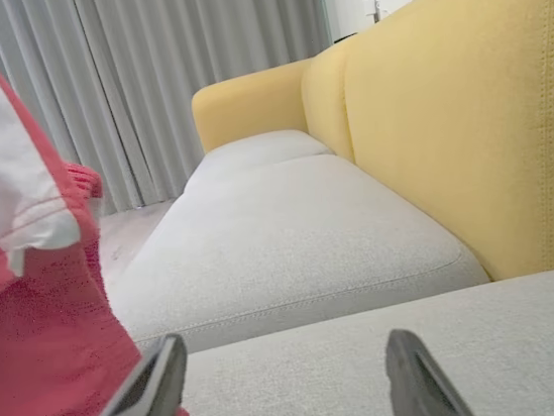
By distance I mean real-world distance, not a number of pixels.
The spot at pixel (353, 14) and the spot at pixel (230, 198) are one hundred eighty-three centimetres apart.
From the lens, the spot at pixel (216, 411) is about thirty-three centimetres away.
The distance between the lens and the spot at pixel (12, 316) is nineteen centimetres.
